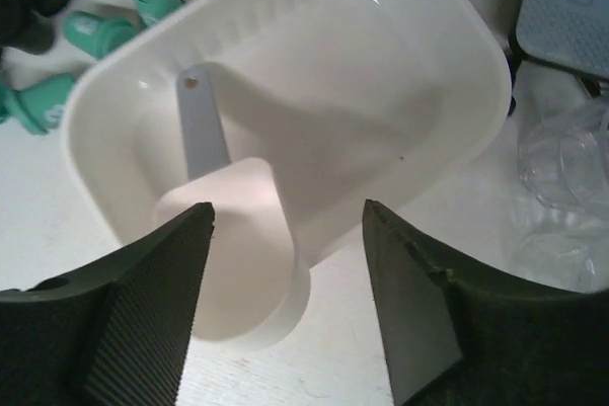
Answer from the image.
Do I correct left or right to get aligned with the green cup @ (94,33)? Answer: left
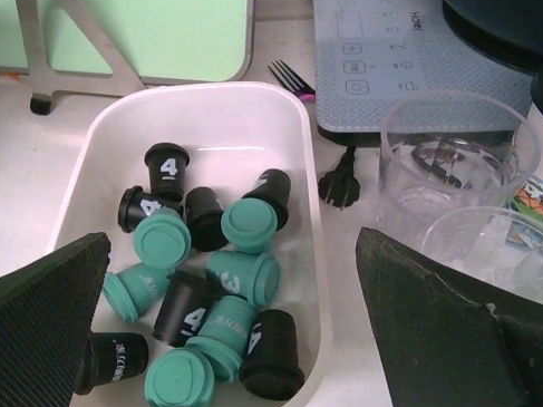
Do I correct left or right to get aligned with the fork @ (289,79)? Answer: right
